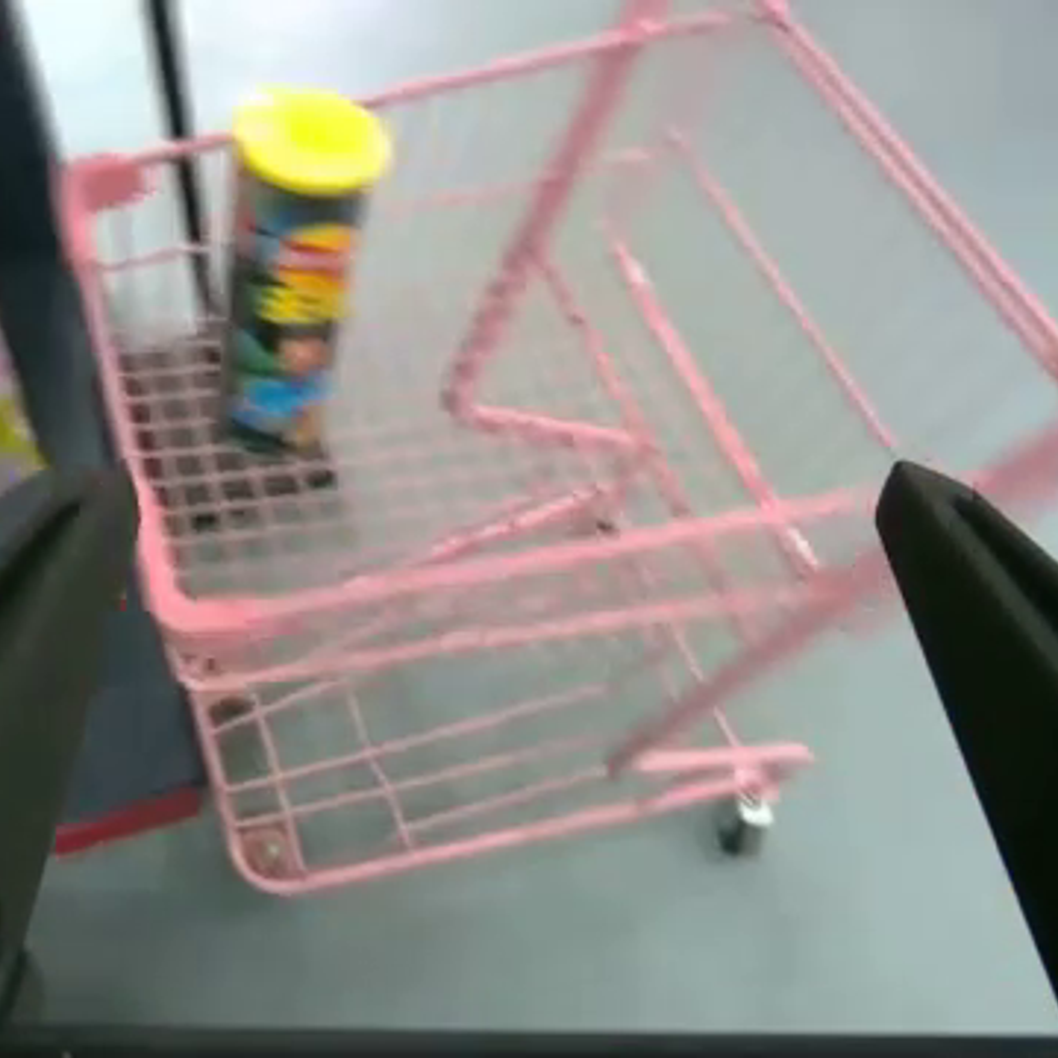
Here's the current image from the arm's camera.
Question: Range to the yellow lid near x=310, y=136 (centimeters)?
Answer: 44.1 cm from the camera.

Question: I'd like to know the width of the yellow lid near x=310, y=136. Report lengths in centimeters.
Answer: Somewhere near 7.1 cm.

